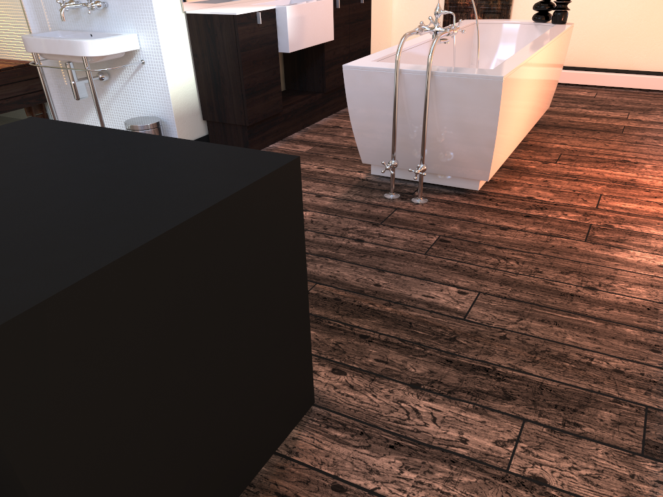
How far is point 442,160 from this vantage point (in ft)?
9.92

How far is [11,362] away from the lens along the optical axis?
29.1 inches

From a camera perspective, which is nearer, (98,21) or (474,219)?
(474,219)

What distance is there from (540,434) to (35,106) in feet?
12.3

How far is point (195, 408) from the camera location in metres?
1.16

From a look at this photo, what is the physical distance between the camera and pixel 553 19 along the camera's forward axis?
13.5 feet

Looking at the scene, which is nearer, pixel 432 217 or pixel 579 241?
pixel 579 241

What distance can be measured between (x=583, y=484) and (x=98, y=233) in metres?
1.29

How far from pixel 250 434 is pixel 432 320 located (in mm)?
901

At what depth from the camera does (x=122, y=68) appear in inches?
140

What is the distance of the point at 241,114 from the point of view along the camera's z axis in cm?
361

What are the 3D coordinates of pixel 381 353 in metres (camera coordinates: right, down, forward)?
(0.17, 0.27, 1.91)

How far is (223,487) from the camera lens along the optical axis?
136cm

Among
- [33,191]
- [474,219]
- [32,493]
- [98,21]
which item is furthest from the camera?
[98,21]

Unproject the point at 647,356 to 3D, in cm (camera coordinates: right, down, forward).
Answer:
(103, 28, 187)

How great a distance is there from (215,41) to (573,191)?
2240mm

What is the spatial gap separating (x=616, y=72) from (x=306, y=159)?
132 inches

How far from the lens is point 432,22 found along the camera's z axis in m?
2.89

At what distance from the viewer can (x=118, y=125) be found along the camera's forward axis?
12.5 feet

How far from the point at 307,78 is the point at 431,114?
187 cm

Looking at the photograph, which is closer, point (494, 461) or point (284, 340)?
point (284, 340)

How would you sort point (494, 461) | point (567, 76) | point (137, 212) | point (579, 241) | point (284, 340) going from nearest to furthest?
point (137, 212)
point (284, 340)
point (494, 461)
point (579, 241)
point (567, 76)

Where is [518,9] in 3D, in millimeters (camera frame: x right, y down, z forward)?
(1789, -2511, 5495)
